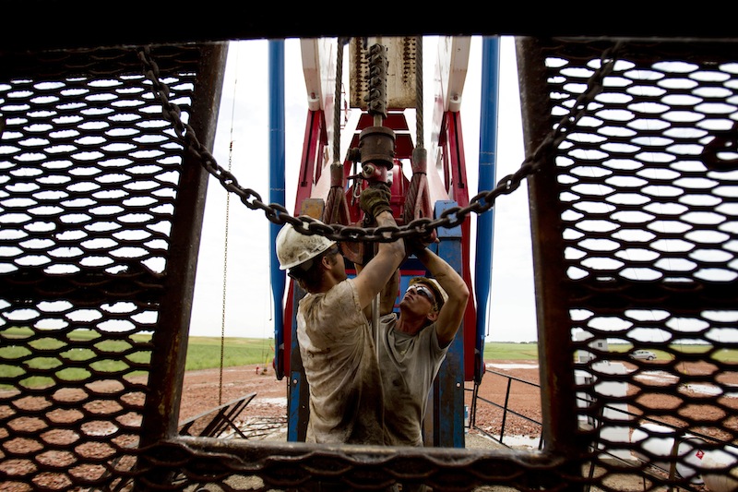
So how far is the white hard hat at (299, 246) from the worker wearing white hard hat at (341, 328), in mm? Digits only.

421

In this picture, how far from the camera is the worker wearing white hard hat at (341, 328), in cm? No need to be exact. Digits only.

205

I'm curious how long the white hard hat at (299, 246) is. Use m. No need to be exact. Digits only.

0.27

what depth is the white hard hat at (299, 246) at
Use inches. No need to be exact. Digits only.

85

